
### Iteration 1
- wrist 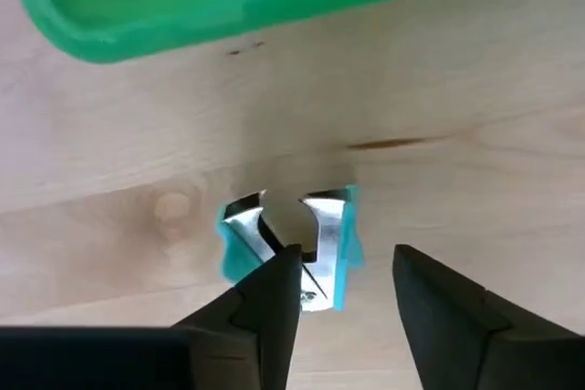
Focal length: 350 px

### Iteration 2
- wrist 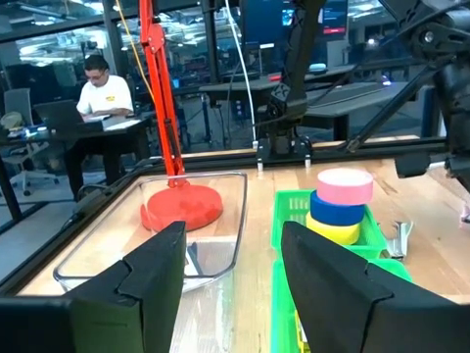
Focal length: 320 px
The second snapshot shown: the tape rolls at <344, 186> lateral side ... right
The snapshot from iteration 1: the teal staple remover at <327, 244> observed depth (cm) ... 12.2
